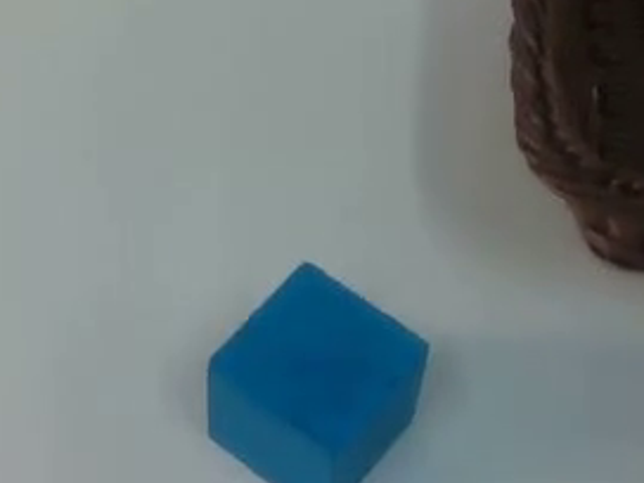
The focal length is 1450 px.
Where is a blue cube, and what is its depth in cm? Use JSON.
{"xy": [320, 389], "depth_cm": 43.1}
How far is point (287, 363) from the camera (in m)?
0.44
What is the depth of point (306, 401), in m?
0.43
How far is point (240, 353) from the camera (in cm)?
43.8
